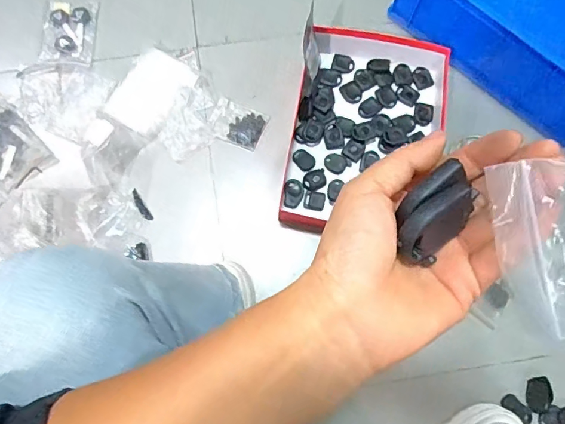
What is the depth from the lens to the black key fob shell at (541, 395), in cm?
63.6
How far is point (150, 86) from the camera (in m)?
0.720
